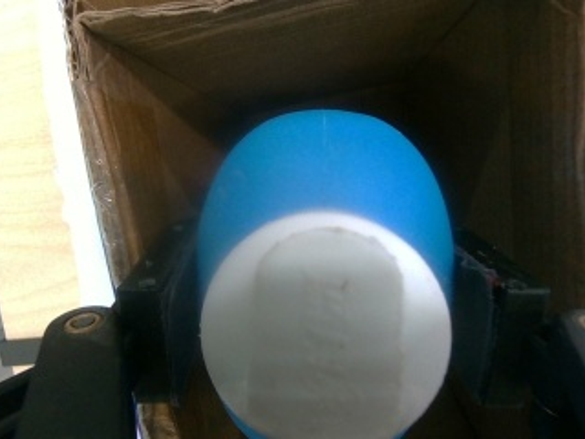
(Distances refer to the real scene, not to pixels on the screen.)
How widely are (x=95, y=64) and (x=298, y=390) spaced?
0.257 ft

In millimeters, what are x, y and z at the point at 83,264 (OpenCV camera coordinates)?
(-149, 32, 274)

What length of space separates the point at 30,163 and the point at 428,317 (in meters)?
0.295

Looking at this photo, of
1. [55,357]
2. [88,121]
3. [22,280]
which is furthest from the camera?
[22,280]

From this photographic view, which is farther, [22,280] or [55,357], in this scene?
[22,280]

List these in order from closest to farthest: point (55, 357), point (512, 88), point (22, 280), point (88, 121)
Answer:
point (55, 357)
point (88, 121)
point (512, 88)
point (22, 280)

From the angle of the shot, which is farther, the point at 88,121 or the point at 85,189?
the point at 85,189

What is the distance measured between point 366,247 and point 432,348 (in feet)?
0.063

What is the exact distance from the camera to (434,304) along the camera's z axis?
0.206 feet

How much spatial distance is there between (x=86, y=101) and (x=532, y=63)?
0.329 ft

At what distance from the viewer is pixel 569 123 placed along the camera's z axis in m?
0.084

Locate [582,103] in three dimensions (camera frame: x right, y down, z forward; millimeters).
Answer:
(56, -23, 79)

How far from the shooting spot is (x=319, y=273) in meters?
0.062

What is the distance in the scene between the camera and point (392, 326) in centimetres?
6.3

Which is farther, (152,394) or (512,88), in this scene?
(512,88)

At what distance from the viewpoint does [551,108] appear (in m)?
0.089

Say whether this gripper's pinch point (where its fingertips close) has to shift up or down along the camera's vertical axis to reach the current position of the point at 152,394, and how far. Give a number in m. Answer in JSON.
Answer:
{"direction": "down", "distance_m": 0.026}

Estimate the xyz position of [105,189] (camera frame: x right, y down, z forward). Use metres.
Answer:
(-0.043, -0.007, 0.089)

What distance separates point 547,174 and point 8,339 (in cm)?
37.7

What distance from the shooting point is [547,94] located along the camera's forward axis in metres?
0.090

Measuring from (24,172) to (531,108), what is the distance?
11.86 inches

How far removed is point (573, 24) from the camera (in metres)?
0.079

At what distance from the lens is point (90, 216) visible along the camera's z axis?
0.263 meters

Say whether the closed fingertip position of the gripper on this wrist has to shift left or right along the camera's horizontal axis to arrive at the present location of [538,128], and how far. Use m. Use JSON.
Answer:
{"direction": "right", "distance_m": 0.053}

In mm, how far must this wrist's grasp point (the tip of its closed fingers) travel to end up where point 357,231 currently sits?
51

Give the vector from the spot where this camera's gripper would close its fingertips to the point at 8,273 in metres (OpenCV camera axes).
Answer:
(-0.224, 0.035, 0.180)

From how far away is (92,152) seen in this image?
0.086m
